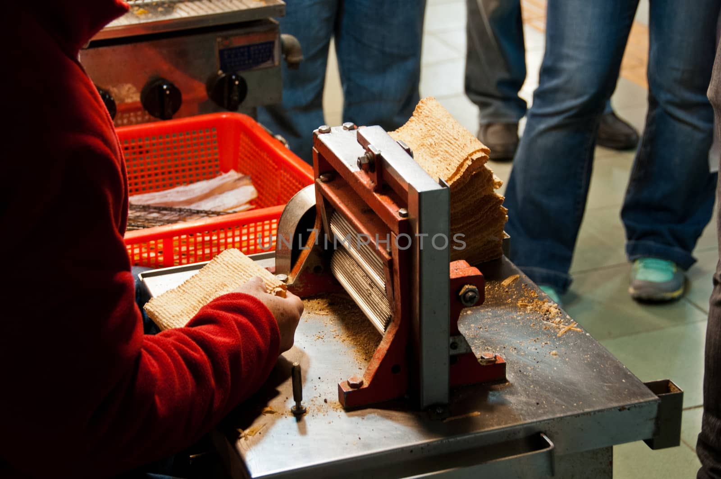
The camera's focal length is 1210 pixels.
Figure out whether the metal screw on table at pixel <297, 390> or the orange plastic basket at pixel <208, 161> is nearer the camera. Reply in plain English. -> The metal screw on table is closer to the camera.
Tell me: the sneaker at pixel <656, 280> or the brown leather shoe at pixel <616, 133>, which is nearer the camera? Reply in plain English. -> The sneaker is the nearer one.
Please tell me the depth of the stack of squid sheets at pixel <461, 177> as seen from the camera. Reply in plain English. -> It's 1.76 metres away.
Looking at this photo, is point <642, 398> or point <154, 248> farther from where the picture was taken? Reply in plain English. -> I'd go with point <154, 248>.
